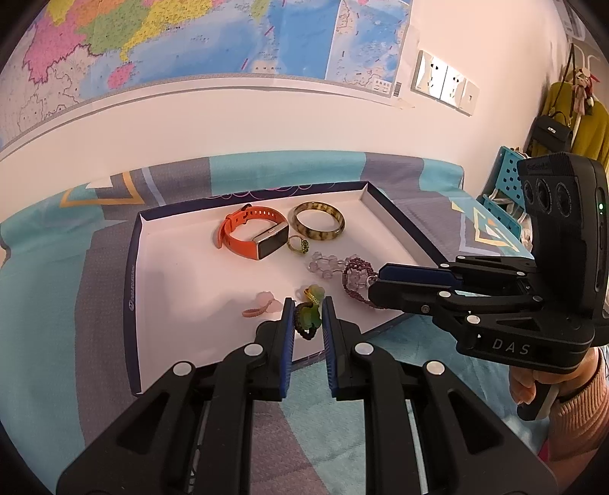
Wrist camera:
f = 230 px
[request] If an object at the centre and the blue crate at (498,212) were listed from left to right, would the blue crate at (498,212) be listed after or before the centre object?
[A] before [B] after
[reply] [B]
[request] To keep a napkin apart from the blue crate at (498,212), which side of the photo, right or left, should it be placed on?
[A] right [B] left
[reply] [B]
